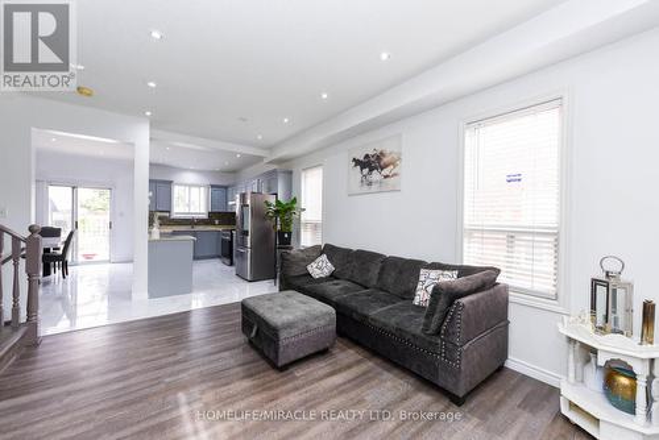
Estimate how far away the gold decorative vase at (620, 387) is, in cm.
169.9
